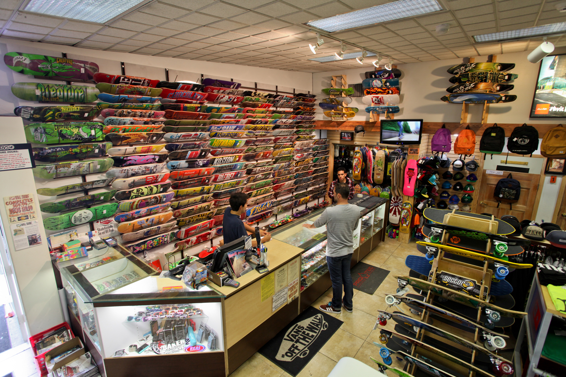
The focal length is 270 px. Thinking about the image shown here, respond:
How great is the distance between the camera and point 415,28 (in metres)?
3.67

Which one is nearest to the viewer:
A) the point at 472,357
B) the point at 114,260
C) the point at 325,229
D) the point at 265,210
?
the point at 472,357

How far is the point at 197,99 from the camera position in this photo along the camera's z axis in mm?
4832

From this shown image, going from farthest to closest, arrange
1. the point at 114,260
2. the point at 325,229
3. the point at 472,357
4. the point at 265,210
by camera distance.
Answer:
the point at 265,210 → the point at 325,229 → the point at 114,260 → the point at 472,357

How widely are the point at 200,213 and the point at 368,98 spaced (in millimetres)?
4849

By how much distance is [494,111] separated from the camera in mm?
5672

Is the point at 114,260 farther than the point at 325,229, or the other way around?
the point at 325,229

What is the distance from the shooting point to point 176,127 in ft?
14.6

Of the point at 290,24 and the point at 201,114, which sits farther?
the point at 201,114

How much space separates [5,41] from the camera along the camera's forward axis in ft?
9.87

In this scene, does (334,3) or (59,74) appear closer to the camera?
(334,3)

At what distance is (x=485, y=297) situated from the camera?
9.30ft

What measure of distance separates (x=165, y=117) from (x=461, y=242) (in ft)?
15.3

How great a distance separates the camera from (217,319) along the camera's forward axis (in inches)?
105

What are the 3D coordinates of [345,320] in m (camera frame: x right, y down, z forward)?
(0.89, 1.88, 3.84)

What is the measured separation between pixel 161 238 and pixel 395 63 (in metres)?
6.34

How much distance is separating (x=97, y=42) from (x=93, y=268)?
2784mm

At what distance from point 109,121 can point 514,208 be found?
800 centimetres

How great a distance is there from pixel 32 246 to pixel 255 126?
4.23 m

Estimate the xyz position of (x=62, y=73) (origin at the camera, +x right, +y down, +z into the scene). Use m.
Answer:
(-2.73, -1.43, 3.36)

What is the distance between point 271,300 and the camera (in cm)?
325

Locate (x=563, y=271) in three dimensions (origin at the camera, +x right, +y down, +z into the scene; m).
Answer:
(2.93, 0.86, 2.82)

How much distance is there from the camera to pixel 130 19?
2773 mm
